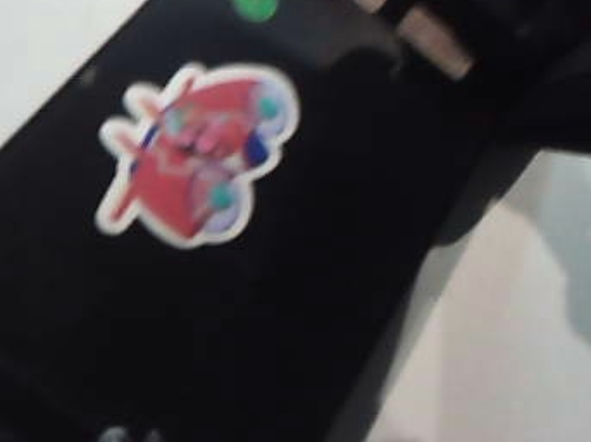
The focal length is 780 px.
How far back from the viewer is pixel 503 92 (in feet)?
0.63

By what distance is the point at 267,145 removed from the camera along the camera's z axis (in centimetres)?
16.2

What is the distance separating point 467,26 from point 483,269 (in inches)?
2.58

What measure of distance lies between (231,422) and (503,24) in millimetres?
110

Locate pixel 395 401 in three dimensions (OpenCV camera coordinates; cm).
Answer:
(2.3, 4.2, 19.3)

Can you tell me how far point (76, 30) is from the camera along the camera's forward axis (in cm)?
17.8

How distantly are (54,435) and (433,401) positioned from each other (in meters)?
0.10

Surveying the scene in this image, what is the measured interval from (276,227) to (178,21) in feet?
0.16

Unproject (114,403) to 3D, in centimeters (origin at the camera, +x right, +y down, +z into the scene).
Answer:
(-3.1, 3.1, 13.3)

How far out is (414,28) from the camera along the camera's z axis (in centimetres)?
18.6

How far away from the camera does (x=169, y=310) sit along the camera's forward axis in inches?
5.59

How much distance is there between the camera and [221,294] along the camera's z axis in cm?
14.7

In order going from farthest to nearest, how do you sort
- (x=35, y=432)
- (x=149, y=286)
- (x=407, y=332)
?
(x=407, y=332) > (x=149, y=286) > (x=35, y=432)

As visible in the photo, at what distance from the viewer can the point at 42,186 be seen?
140mm

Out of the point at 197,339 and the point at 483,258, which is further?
the point at 483,258

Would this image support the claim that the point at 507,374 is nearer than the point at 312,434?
No

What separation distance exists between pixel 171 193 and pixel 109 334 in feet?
0.10

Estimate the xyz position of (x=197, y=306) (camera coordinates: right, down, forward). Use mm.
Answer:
(-18, 16, 145)

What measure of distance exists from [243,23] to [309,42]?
1.6cm

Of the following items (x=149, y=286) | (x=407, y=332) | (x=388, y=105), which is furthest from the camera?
(x=407, y=332)

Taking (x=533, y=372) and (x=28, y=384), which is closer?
(x=28, y=384)

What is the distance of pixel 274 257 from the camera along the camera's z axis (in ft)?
0.51

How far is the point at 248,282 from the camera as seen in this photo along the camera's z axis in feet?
0.49
